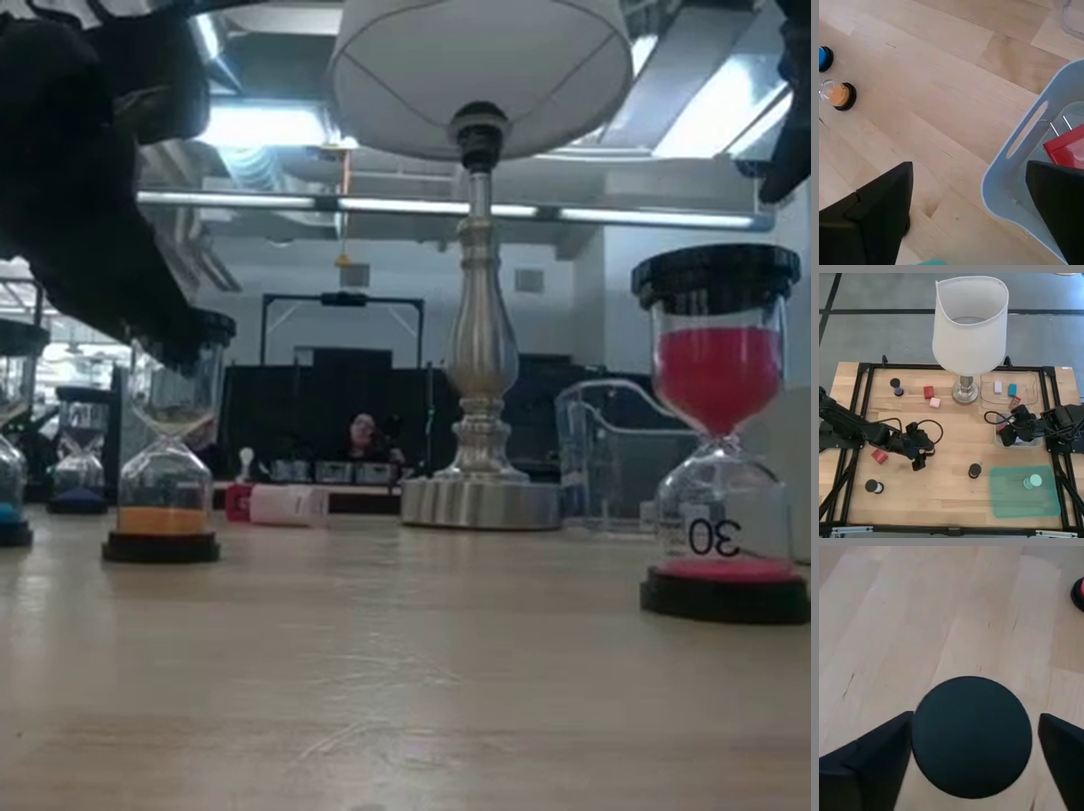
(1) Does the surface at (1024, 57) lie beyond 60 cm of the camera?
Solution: no
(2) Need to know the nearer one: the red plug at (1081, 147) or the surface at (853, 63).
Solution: the red plug at (1081, 147)
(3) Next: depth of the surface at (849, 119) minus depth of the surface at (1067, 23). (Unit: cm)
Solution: 11.1 cm
